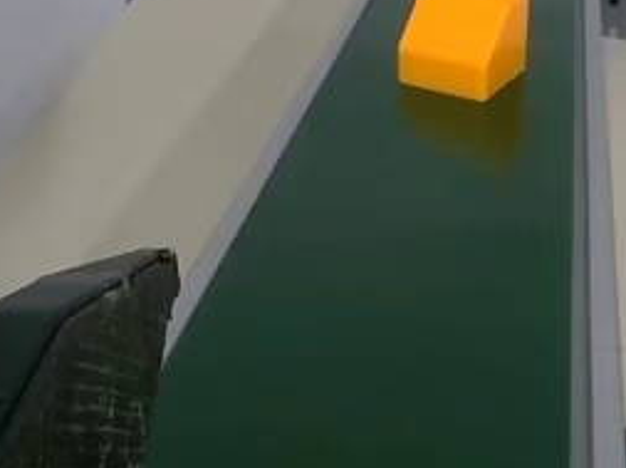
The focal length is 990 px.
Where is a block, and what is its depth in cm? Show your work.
Location: (461, 48)
Edge pixels: (408, 22), (525, 43)
Span in the image = sqrt((525 - 408)^2 + (43 - 22)^2) = 119 px
Real span ≈ 3.5 cm
Depth = focal length * real span / span in the image = 990 * 3.5 / 119 = 29.1 cm
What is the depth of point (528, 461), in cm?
16.1
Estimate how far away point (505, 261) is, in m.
0.21
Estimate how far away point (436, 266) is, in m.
0.21
